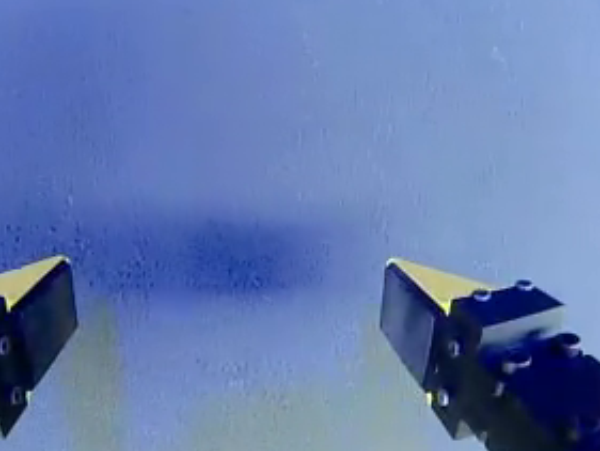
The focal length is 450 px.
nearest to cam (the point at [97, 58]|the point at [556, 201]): point at [97, 58]
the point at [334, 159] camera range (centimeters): 14
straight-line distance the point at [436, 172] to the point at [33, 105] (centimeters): 13
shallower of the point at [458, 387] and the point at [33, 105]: point at [458, 387]
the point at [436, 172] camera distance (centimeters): 15
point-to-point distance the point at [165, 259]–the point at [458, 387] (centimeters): 9
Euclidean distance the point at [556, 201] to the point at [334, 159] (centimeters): 10
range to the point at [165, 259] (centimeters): 13
